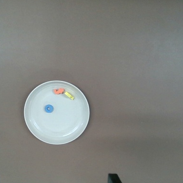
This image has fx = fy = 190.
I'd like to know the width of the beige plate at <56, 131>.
approx. 20.0 centimetres

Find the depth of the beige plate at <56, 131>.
approx. 59.2 centimetres

